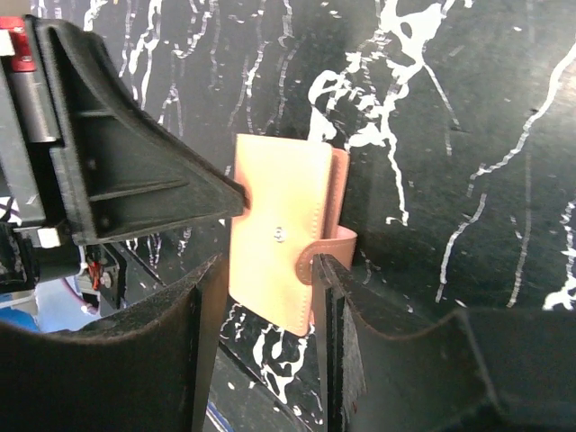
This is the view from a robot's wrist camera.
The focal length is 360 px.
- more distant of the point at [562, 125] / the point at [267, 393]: point at [267, 393]
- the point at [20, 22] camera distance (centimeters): 13.9
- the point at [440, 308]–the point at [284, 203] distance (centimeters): 9.2
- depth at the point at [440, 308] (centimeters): 16.5
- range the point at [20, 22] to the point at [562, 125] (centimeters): 21.0
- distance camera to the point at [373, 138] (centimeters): 17.5
